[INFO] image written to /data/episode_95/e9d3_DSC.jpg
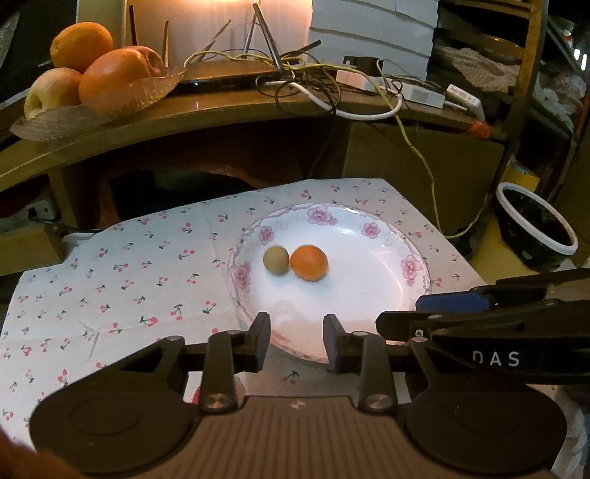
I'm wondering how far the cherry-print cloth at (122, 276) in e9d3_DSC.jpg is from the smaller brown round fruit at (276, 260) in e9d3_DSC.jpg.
166 mm

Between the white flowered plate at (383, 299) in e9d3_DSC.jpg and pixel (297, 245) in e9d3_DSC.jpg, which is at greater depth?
pixel (297, 245) in e9d3_DSC.jpg

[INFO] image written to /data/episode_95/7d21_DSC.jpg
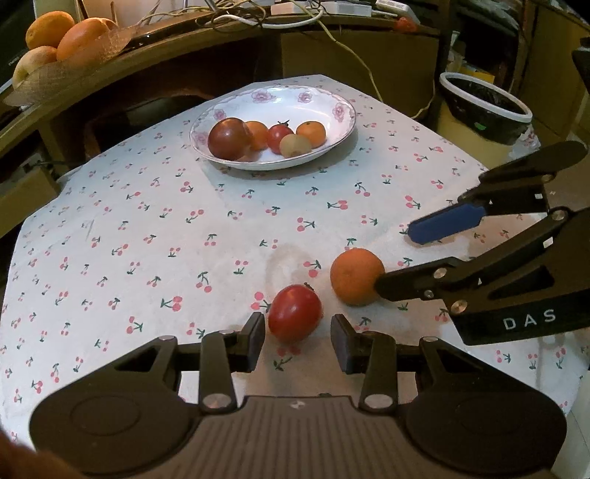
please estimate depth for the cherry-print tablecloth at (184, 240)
215 mm

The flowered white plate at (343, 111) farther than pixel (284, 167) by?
37 mm

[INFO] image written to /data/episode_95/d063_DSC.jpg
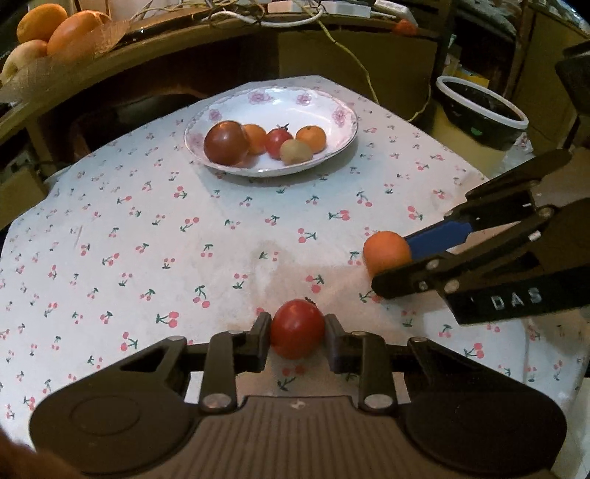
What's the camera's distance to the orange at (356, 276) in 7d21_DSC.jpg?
160 mm

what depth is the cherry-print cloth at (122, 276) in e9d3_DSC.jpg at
246 mm

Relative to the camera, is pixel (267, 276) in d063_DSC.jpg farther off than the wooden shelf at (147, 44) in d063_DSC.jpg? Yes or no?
no

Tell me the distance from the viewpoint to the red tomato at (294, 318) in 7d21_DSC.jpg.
145 mm

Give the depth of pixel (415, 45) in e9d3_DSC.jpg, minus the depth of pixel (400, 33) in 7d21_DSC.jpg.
145 mm

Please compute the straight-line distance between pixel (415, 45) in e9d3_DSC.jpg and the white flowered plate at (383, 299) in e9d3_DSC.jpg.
754 mm

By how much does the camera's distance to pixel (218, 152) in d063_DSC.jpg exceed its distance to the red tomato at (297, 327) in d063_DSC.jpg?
71 mm

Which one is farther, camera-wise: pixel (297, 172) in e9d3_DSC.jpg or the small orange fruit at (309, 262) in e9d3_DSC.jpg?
pixel (297, 172) in e9d3_DSC.jpg

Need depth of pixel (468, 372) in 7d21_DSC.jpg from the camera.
68 mm

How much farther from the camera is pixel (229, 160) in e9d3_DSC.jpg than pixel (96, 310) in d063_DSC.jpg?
190 mm

